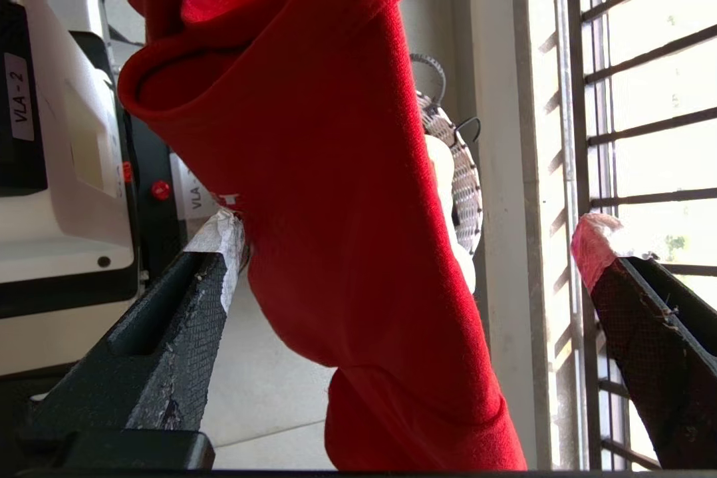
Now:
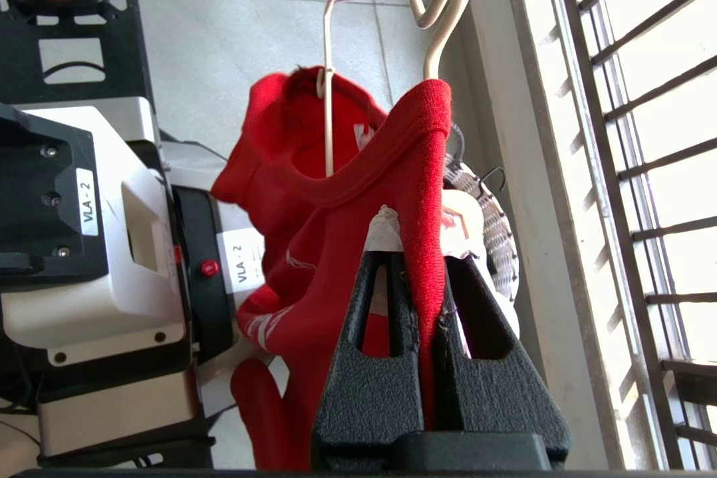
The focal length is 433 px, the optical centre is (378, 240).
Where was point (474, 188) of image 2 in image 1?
[448, 136]
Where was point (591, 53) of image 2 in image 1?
[583, 8]
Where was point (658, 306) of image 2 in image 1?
hidden
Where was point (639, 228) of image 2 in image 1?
[598, 195]
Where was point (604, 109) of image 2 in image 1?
[586, 70]
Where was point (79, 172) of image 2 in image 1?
[8, 57]
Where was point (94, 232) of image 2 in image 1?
[28, 135]
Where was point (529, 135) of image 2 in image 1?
[507, 87]
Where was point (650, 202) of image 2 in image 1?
[612, 170]
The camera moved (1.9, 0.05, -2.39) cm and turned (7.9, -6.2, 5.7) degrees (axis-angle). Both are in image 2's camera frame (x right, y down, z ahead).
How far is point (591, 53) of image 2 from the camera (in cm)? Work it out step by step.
Match in image 1: (583, 8)
Lens distortion: small
With the camera's turn undone = (583, 8) rotated by (-7.9, 6.2, -5.7) degrees = (606, 49)
Parallax in x = 606 - 591 = 15 px
Pixels from centre = 606 - 378 = 228 px
Depth = (focal length * move right - pixels from centre * move ahead) / parallax = (433 * 1.9 - 228 * (-2.39)) / 15 = (822.7 - (-544.92)) / 15 = 1367.62 / 15 = 91.2 cm
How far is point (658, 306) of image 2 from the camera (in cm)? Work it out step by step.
Match in image 1: hidden, so can't triangulate
Estimated depth ~ 85.1 cm
